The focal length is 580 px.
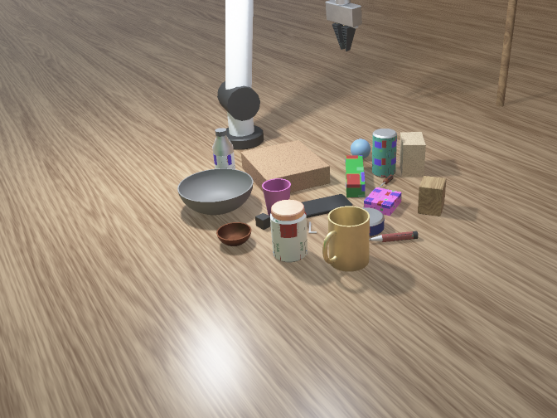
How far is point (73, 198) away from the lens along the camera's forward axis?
160.1cm

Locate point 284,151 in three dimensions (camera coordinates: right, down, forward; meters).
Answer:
(0.018, -0.165, 1.667)

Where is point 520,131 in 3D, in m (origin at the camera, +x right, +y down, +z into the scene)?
(0.775, -0.249, 1.830)

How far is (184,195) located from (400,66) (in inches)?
56.88

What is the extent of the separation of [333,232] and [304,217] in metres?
0.082

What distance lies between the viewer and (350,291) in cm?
115.8

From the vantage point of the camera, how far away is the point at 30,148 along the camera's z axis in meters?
1.947

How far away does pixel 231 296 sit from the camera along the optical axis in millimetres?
1171

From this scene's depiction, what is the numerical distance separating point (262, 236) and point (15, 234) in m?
0.607

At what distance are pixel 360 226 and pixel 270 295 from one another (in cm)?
22.9

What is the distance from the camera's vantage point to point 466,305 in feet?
3.590

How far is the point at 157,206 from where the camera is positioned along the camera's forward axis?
1.533 m

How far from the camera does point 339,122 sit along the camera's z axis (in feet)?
6.541

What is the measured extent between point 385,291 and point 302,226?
0.726ft

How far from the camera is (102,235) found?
4.643ft

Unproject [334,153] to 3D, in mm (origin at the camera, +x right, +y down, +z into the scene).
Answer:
(170, -167, 1761)

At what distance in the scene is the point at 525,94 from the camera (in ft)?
7.006

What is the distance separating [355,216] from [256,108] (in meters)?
0.679

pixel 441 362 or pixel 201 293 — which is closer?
pixel 441 362
